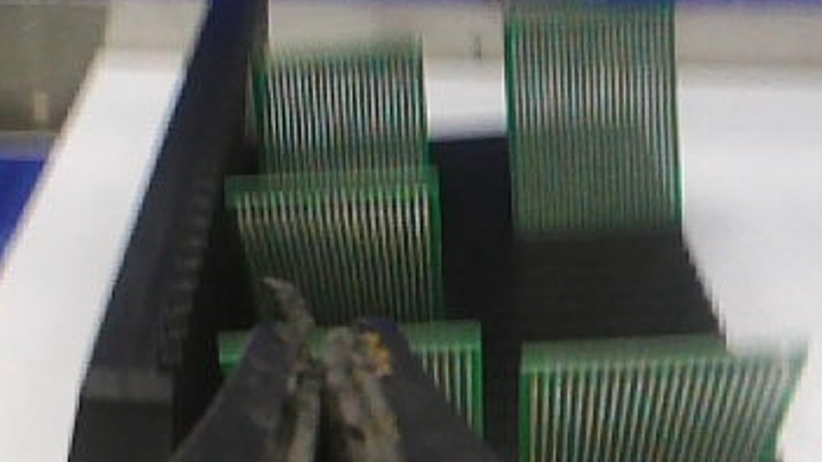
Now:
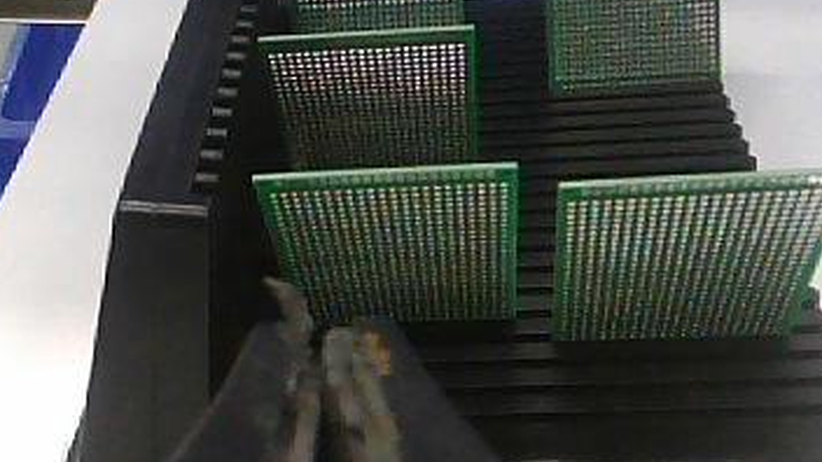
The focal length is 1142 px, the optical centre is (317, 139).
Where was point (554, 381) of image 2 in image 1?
out of view
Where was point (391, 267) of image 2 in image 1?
hidden
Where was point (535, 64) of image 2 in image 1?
[501, 201]
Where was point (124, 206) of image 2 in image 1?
[86, 380]
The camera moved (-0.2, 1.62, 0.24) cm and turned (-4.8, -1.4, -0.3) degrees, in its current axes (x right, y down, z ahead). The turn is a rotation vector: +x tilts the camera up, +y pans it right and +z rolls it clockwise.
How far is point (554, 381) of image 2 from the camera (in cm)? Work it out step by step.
Same point in image 1: out of view, so can't triangulate
Depth ~ 28.9 cm
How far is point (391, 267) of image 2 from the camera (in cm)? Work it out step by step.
Same point in image 1: hidden, so can't triangulate
Depth ~ 28.8 cm
